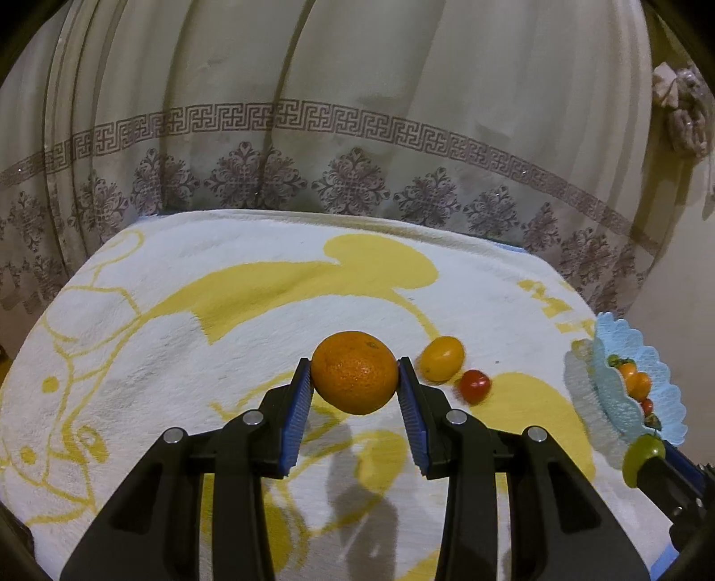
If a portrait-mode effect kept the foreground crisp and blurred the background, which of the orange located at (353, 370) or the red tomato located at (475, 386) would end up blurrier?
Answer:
the red tomato
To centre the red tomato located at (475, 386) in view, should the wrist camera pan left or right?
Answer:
right
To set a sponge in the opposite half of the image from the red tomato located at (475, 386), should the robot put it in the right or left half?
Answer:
left
